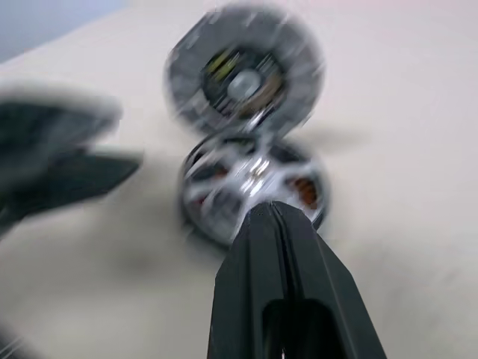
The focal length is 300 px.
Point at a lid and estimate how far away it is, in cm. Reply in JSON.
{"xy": [246, 69], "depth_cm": 17.6}
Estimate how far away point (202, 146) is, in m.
0.190
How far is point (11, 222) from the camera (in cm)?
12.7
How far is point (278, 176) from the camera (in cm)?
17.3
